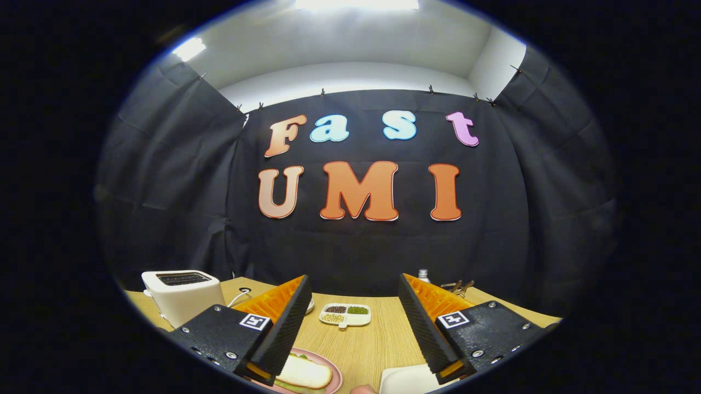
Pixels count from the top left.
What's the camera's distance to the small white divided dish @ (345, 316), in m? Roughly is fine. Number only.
0.44
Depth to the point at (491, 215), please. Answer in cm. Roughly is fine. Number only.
71
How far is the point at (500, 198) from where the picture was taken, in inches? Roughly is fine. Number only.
28
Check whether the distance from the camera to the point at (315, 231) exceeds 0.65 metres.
yes
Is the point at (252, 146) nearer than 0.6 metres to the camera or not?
no
